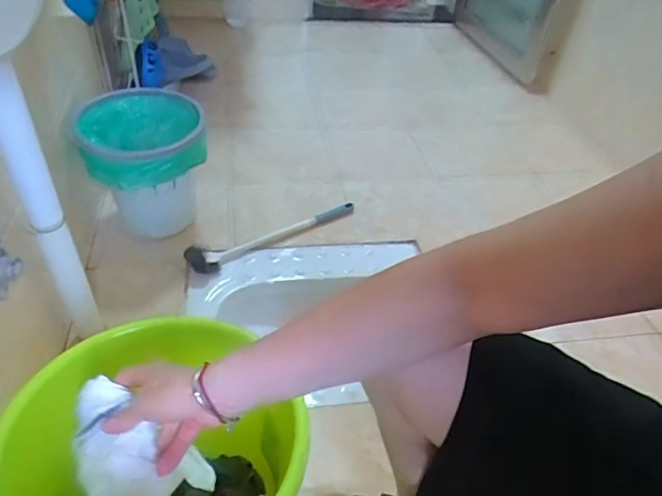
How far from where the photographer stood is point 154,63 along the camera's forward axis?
4.381 ft

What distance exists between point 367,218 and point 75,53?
790 millimetres

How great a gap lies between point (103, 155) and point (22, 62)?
0.664ft

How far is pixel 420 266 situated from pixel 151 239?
891 millimetres

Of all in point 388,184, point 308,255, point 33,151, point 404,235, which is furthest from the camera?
point 388,184

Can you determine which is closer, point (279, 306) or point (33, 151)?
point (33, 151)

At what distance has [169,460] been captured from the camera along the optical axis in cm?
45.7

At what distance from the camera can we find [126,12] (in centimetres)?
121.2

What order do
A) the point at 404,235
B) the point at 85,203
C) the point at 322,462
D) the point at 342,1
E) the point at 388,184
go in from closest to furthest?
the point at 322,462
the point at 85,203
the point at 404,235
the point at 388,184
the point at 342,1

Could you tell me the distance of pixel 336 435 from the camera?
2.777ft

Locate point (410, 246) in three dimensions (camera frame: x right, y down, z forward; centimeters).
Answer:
(19.7, -0.3, 123.0)

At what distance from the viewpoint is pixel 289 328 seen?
40.8 centimetres

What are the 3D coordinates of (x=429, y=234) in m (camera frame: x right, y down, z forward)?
(0.257, -0.036, 1.299)

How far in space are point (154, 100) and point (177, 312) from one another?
47.4 centimetres

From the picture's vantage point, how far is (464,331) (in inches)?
14.66

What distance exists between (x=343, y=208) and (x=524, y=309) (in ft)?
3.112

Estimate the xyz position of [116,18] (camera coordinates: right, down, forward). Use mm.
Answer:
(-525, -564, 1220)

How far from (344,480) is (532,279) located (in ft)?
2.043

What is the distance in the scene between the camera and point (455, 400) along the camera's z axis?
421 millimetres

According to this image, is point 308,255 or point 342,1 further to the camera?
point 342,1

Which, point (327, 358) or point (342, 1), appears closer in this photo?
point (327, 358)

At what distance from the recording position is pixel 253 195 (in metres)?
1.335

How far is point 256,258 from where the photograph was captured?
45.62 inches
